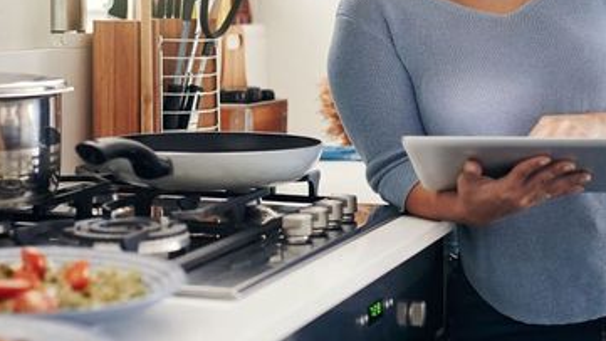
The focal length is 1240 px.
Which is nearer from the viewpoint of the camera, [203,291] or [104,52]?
[203,291]

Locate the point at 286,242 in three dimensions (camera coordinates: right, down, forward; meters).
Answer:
(-0.02, 0.08, 1.46)

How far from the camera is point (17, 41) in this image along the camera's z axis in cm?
198

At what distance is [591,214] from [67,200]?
0.67 metres

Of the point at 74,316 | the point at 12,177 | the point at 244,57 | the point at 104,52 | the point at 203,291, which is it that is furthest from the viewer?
the point at 244,57

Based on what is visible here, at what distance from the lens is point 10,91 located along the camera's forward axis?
1467 millimetres

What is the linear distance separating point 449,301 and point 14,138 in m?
0.65

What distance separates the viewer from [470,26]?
5.48 feet

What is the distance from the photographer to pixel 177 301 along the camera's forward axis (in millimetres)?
1176

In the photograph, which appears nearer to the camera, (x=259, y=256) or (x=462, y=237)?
(x=259, y=256)

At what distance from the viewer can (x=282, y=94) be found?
3283 millimetres

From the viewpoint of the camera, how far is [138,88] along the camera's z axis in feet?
7.01

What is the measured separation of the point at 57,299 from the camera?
3.43 ft

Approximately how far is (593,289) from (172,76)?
0.92 m

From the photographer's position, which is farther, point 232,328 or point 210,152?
point 210,152

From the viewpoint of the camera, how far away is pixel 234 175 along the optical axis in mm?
1621

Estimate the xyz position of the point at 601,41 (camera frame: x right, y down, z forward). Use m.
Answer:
(0.40, -0.17, 1.67)

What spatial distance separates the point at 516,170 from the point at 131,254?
502 millimetres

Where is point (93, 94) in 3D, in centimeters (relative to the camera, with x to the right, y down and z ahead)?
(-37, -13, 216)

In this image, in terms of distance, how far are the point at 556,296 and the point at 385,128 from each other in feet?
1.02

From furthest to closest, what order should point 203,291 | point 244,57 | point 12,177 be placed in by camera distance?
point 244,57 > point 12,177 > point 203,291

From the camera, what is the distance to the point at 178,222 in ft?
4.81

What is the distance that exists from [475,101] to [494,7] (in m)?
0.14
